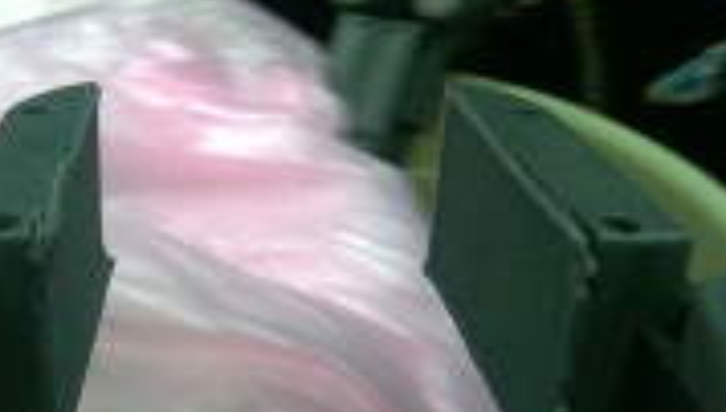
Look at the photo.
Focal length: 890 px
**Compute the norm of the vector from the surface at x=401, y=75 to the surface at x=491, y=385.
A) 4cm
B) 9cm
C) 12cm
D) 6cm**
C

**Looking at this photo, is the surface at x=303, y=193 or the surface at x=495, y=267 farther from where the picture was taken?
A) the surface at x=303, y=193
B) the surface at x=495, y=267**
A

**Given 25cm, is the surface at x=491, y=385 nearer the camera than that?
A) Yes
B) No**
A

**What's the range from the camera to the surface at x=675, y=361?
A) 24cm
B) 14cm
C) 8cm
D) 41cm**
C

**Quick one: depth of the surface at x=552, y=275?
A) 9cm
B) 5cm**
A

